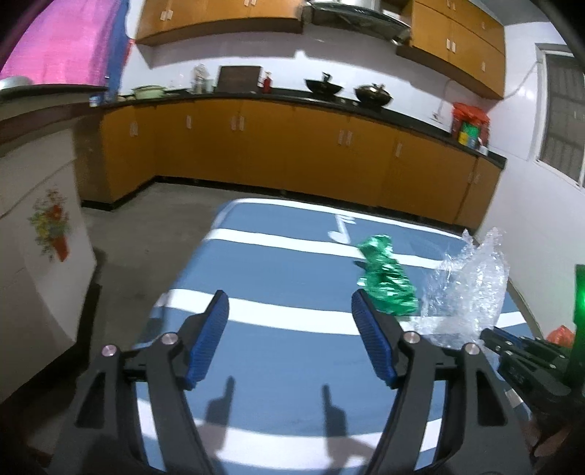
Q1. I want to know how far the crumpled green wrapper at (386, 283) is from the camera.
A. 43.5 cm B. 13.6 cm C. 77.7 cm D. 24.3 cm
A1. D

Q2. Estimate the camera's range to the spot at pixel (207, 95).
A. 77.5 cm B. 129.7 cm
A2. B

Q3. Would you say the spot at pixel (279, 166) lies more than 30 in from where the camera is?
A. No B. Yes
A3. B

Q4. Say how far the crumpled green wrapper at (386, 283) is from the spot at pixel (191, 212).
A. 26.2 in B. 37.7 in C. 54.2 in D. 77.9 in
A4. C

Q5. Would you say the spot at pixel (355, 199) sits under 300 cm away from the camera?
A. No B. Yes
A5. B

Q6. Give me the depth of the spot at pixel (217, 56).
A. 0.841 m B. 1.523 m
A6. B

